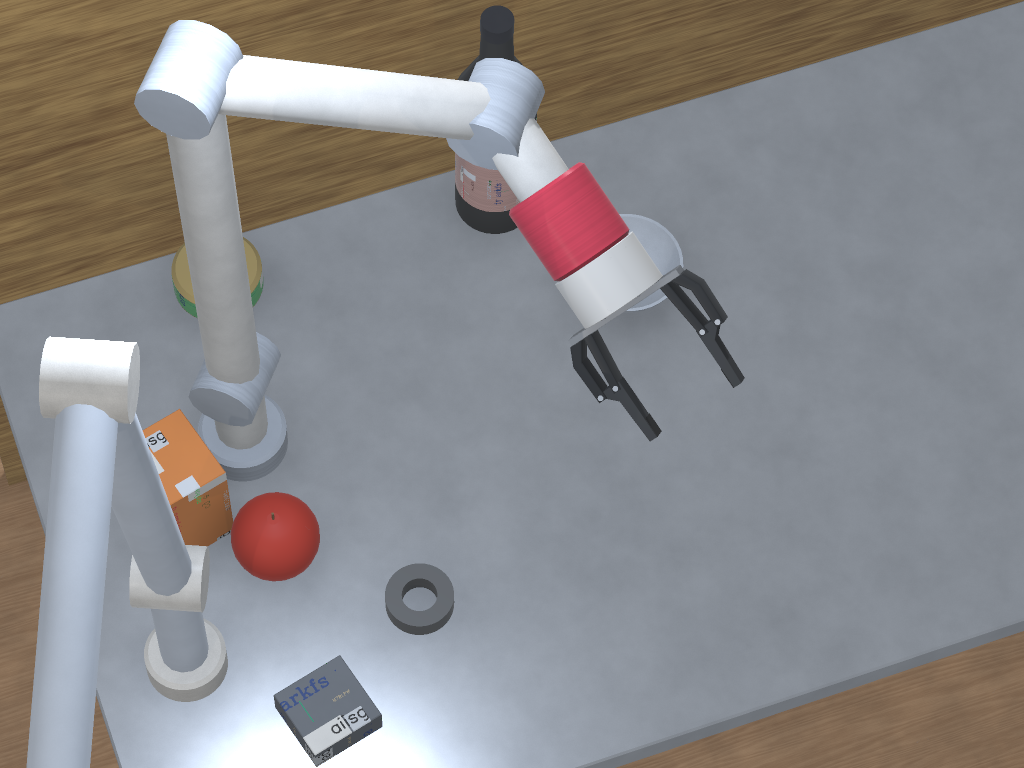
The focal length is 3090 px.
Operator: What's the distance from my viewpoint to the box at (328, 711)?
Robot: 8.8 feet.
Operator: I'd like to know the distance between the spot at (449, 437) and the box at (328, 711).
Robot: Looks like 1.0 feet.
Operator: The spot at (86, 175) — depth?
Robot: About 10.4 feet.
